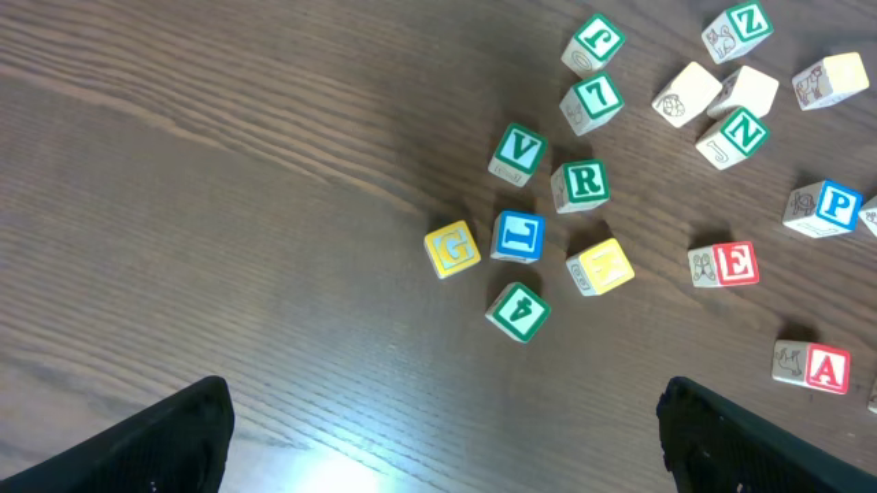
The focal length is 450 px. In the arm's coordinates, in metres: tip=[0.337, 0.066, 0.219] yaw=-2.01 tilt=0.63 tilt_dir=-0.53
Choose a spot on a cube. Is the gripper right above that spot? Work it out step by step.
Cube: pixel (820, 217)
Spot straight below the gripper: (418, 348)
Error right in the image ≈ 0.286 m
Error up in the image ≈ 0.096 m
Image right, in the arm's axes = (cos(yaw), sin(yaw)) = (cos(-2.01), sin(-2.01)) = (-0.425, -0.905)
Image up, in the arm's axes = (-sin(yaw), cos(yaw)) = (0.905, -0.425)
Move = error right × image right + error up × image up = 0.286 × (-0.425, -0.905) + 0.096 × (0.905, -0.425) = (-0.035, -0.300) m
New position = tip + move = (0.337, 0.066) + (-0.035, -0.300) = (0.302, -0.234) m
Distance to move = √((-0.035)² + (-0.300)²) = 0.302 m
Lined up (within 0.02 m)? 0.302 ≥ 0.02, so no
